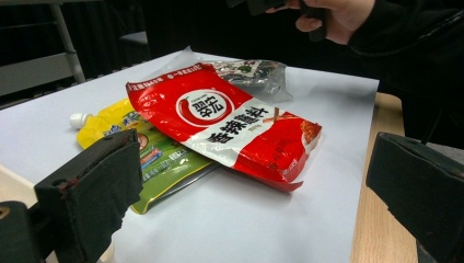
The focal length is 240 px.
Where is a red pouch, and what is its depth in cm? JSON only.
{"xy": [230, 132], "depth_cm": 26.7}
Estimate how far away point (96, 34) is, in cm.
203.8
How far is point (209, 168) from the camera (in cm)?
24.8
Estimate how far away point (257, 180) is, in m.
0.238
